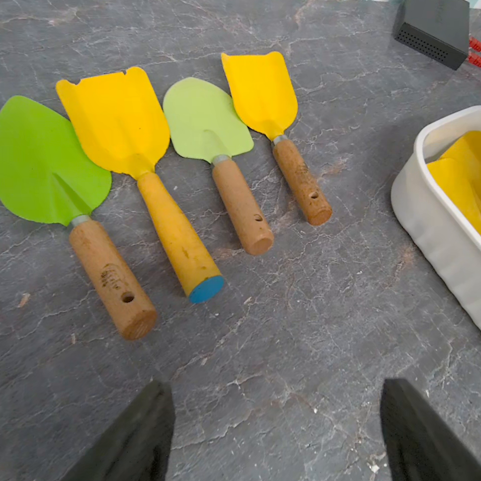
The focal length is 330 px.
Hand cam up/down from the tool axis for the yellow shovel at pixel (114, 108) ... Up.
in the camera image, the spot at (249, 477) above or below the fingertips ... Below.
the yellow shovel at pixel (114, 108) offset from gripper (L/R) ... 5 inches left.
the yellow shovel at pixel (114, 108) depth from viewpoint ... 11 inches.
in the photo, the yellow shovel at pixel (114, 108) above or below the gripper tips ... Above.
